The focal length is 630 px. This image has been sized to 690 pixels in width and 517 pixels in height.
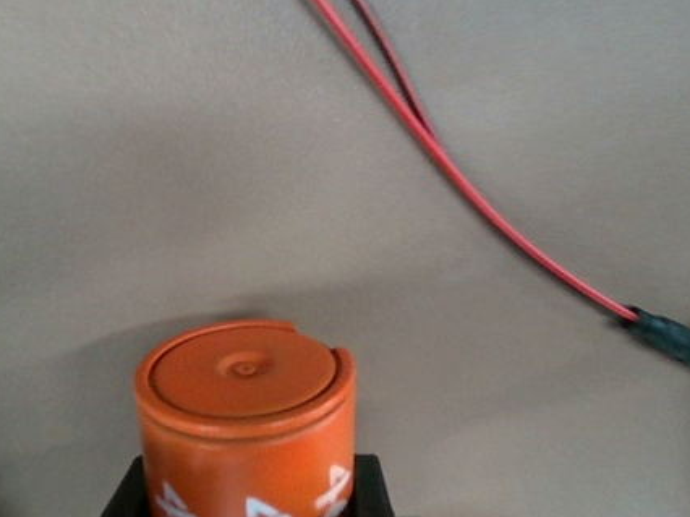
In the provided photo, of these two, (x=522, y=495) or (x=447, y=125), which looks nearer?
(x=447, y=125)

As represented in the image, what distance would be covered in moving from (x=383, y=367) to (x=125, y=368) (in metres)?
0.07

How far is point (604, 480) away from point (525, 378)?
0.172ft

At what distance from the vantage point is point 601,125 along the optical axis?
17.1cm

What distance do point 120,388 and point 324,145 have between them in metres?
0.08

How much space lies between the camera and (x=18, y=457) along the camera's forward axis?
163 mm

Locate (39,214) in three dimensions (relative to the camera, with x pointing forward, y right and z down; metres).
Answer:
(0.145, -0.073, -0.011)

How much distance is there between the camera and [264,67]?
14.6cm

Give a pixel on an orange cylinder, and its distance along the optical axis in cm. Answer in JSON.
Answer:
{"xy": [245, 488], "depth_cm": 11.9}

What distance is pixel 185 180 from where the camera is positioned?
150 mm

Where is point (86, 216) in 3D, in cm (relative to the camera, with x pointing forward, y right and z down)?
(14.7, -6.3, -1.0)

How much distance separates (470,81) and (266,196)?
59 mm

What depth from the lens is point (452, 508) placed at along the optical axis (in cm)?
20.1

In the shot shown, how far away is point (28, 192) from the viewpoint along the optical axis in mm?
142

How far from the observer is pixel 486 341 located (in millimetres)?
184

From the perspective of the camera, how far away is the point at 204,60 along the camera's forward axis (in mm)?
143

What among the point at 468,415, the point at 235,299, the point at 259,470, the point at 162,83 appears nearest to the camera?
the point at 259,470

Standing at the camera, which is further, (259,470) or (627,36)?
(627,36)
